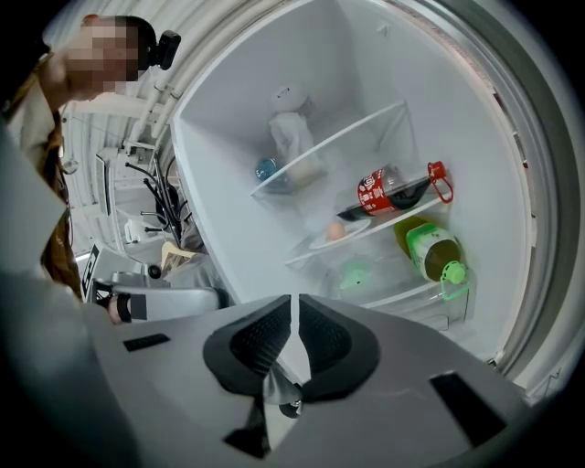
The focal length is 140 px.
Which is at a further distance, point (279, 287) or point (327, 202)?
point (327, 202)

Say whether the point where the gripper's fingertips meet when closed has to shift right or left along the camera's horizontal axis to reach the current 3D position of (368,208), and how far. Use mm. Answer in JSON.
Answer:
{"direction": "right", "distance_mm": 186}

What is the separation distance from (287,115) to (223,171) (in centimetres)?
24.4

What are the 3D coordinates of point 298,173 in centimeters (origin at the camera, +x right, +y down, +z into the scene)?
(1.6, -17.9, 40.3)

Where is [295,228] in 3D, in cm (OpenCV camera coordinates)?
(0.9, -1.2, 48.6)

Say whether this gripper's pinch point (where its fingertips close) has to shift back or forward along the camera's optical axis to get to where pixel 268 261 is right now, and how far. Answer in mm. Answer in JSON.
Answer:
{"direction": "forward", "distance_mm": 195}

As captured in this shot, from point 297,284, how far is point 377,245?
1.142 feet

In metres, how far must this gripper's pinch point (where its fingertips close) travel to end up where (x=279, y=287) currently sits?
0.204

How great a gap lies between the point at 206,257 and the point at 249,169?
34.2 cm

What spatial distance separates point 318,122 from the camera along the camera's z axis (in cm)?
45.6

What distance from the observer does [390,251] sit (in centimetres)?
44.7

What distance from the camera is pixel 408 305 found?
9.23 inches

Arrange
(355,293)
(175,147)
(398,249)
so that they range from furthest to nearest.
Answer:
(355,293) > (398,249) > (175,147)

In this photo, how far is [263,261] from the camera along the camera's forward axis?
28.9 centimetres

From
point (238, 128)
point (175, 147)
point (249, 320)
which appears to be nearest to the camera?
point (249, 320)

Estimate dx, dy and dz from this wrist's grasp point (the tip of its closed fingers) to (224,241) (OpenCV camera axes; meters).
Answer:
(-0.114, -0.035, 0.121)

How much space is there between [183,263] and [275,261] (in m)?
0.424

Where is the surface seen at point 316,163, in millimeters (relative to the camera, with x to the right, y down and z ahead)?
(69, -200, 377)

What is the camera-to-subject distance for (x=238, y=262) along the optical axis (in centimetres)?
23.5

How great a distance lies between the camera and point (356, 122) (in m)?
0.208

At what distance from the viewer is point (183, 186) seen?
0.223 metres

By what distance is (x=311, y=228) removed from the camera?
1.908 feet

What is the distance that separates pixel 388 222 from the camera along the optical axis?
0.235m

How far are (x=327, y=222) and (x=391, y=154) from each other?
0.340m

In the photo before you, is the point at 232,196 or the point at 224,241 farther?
the point at 232,196

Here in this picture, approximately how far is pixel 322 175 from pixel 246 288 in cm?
48.1

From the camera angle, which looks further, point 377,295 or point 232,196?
point 377,295
